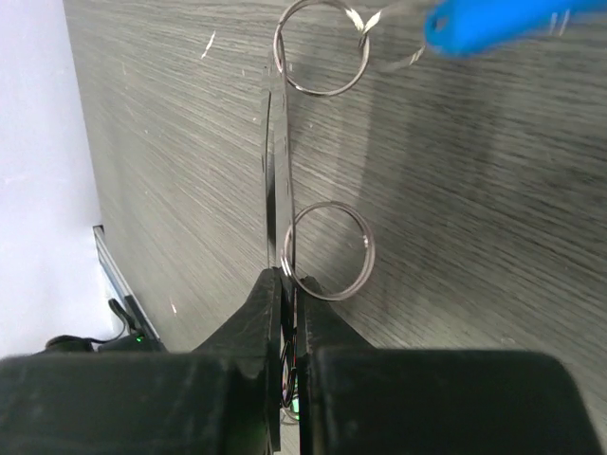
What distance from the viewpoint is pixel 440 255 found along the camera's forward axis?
14.1 cm

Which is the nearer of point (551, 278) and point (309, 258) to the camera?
point (551, 278)

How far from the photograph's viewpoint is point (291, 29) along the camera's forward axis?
176 mm

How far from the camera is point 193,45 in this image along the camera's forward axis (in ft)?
0.83

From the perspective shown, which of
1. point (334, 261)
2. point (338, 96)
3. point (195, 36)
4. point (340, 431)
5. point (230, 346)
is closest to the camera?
point (340, 431)

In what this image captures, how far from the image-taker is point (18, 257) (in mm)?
710

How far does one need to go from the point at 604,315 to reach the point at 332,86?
0.12 meters

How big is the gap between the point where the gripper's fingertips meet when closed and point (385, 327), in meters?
0.05

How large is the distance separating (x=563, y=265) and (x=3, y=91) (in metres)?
0.74

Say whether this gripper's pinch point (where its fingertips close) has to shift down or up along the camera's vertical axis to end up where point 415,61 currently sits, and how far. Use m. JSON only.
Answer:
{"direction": "up", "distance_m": 0.073}

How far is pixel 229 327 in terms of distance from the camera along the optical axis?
9.3 cm

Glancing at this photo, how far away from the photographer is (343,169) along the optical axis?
170mm

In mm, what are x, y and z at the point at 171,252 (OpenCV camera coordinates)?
(-129, 25, 399)

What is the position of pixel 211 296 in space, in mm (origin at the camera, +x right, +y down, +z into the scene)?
(-75, 56, 334)

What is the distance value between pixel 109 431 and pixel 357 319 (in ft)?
0.54

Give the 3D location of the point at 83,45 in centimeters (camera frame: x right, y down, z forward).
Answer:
(-26.1, -21.7, 48.5)

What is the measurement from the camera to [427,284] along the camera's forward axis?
5.84 inches

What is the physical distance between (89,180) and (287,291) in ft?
2.36

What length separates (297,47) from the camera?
17.6cm

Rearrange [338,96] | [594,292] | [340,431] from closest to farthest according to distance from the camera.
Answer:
[340,431] < [594,292] < [338,96]

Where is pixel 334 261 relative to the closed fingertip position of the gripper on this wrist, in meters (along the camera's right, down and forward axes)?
(0.018, -0.004, 0.040)

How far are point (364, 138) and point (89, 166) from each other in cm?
68.8

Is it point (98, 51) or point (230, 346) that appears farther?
point (98, 51)

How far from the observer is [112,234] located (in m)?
0.63

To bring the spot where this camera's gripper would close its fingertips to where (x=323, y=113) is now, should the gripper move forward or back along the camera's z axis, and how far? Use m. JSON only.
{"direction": "forward", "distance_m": 0.022}

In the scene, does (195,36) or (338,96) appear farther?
(195,36)

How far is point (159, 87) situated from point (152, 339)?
1.195 feet
